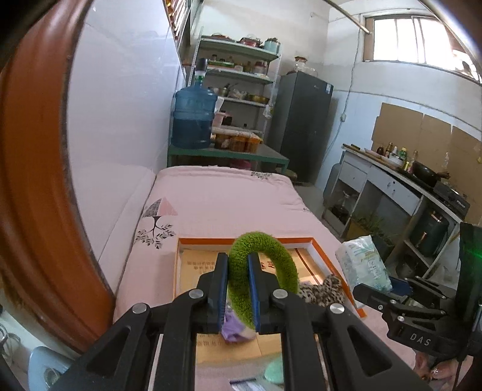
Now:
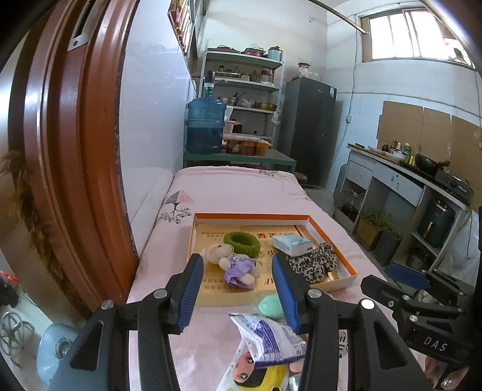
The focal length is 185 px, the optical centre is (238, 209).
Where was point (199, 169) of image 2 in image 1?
[184, 170]
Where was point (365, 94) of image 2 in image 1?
[363, 94]
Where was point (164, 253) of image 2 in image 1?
[144, 292]
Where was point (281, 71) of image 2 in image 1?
[276, 64]
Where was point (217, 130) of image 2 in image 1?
[206, 123]
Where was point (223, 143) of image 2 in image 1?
[212, 136]
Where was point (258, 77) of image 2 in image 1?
[251, 68]
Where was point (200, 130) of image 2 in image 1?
[188, 122]
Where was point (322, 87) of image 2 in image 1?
[318, 83]
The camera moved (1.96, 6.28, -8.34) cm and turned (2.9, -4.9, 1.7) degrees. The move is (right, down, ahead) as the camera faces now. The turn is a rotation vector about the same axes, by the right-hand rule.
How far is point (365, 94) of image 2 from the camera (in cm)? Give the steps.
Same point in image 1: (363, 94)
Lens distortion: too large to triangulate
Estimated depth: about 149.6 cm
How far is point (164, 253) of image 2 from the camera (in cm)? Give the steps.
Same point in image 1: (144, 292)
Lens distortion: too large to triangulate
Estimated depth: about 33.0 cm
